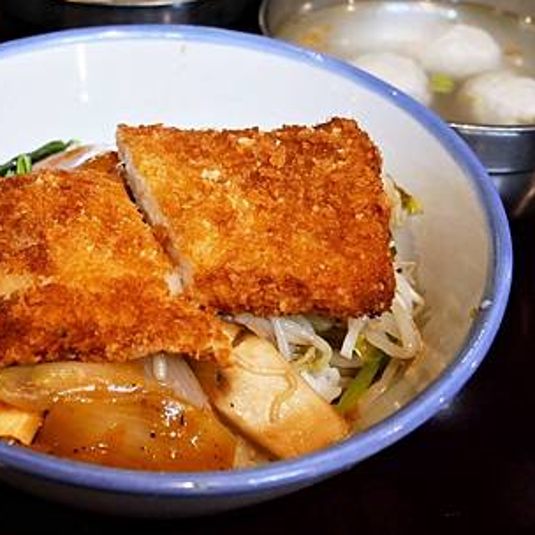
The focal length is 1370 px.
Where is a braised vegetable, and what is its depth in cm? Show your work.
Pixel: (136, 432)
Endpoints: (43, 423), (234, 442)
Size in pixels = √((234 - 43)² + (442 - 423)²) = 192 px
Actual size ≈ 4.7 cm
Depth = focal length × actual size / size in pixels = 1370 × 4.7 / 192 = 33.5 cm
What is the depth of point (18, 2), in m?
0.511
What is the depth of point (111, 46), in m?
0.426
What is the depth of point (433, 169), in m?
0.380
